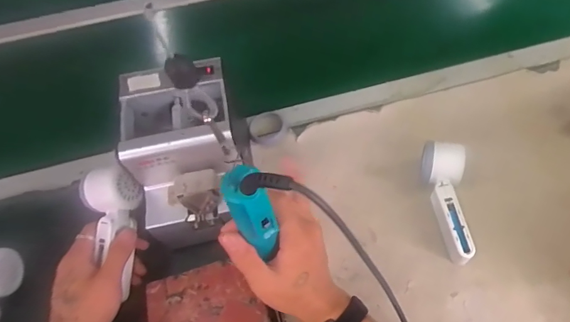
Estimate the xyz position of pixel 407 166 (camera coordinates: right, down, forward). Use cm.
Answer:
(17.6, 0.7, 56.6)

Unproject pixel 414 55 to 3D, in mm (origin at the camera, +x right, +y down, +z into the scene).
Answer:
(256, -207, 793)

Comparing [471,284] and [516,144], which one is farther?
[516,144]

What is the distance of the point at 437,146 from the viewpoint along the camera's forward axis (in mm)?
521

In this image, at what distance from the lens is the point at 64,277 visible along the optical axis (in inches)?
18.56

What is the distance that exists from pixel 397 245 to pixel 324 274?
15.3 centimetres

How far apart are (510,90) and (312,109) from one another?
1.005ft

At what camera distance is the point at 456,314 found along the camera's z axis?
0.455 metres

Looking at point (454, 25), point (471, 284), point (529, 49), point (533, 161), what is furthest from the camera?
point (454, 25)

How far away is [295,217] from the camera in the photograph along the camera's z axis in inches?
14.74

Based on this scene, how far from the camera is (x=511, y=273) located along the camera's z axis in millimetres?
464

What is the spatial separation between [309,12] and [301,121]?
0.707 ft

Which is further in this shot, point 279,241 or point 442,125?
point 442,125

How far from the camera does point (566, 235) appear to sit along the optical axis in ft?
1.565

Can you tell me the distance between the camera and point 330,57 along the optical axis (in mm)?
736

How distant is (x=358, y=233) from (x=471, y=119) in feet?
0.784

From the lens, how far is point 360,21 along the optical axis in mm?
770

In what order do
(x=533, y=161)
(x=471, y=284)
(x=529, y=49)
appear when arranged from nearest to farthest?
(x=471, y=284) → (x=533, y=161) → (x=529, y=49)

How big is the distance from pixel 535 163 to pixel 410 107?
19.4cm

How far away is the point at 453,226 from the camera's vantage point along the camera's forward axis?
0.473 metres

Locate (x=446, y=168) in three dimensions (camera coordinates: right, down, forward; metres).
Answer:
(0.213, 0.009, 0.516)

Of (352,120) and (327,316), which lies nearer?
(327,316)

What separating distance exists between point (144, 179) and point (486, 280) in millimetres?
424
